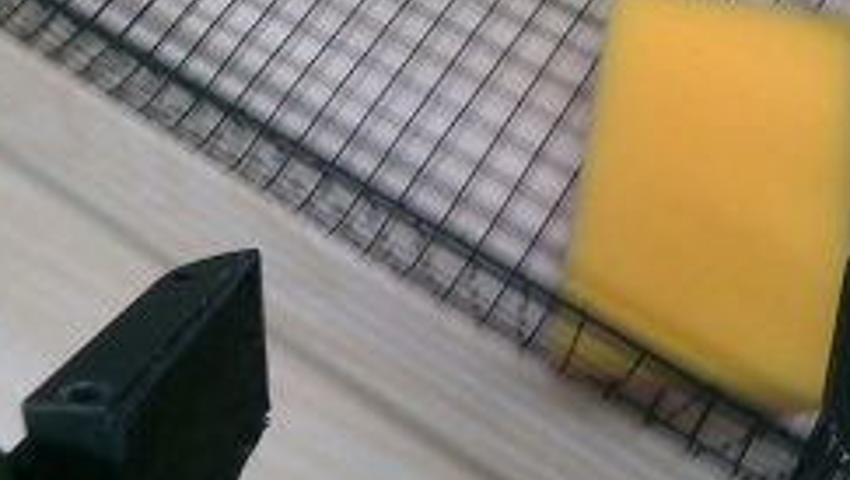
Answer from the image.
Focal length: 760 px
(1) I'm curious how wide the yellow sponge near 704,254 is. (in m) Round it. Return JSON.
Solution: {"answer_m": 0.07}
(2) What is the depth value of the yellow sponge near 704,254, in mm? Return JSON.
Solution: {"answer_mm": 189}
